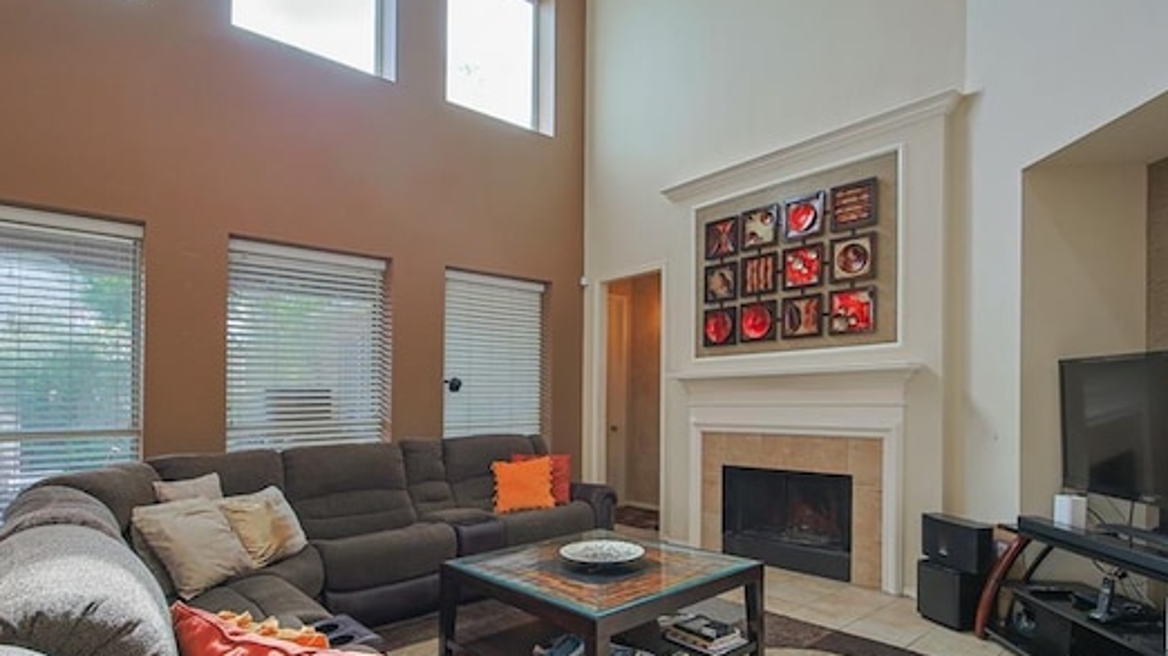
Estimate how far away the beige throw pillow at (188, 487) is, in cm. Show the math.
Edges: (155, 495), (221, 485)
Actual size ~ 32.3 cm
Apparent size = sqrt((221 - 155)**2 + (495 - 485)**2) = 67 px
Focal length ~ 640 px
Distance = focal length * actual size / apparent size = 640 * 32.3 / 67 = 308.5 cm
